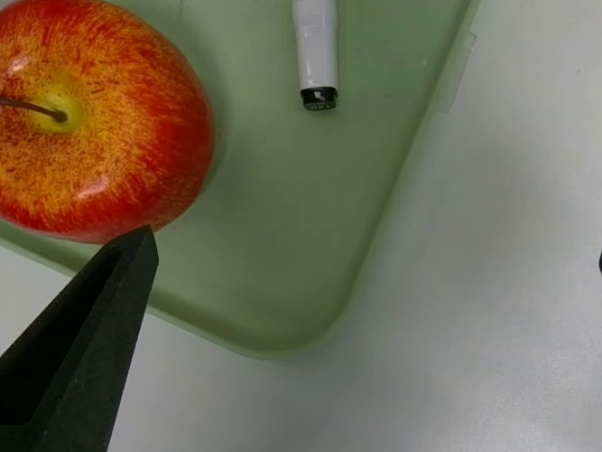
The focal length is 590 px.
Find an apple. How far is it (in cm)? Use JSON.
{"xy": [74, 104], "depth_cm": 17.0}
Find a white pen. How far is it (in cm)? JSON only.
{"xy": [323, 42], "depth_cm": 20.7}
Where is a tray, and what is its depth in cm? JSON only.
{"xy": [267, 246], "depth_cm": 22.6}
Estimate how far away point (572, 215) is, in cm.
20.9
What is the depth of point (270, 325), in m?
0.227
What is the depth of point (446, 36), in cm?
21.3
